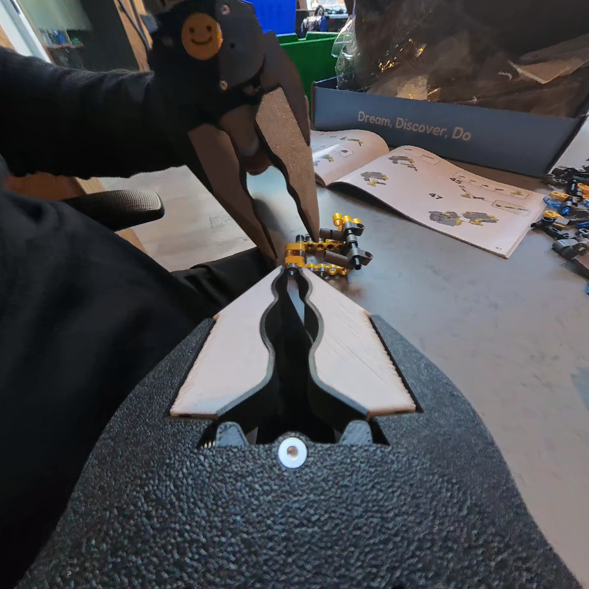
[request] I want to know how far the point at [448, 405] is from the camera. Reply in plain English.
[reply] The picture puts the point at [448, 405] at a depth of 6.5 cm.
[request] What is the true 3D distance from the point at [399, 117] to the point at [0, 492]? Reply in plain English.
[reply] The estimated distance from the point at [0, 492] to the point at [399, 117] is 44.2 cm.
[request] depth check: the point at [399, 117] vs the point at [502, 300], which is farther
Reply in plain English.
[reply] Of the two, the point at [399, 117] and the point at [502, 300], the farther is the point at [399, 117].
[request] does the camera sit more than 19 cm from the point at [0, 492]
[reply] No.
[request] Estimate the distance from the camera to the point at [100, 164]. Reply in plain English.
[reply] The picture puts the point at [100, 164] at a depth of 28.5 cm.
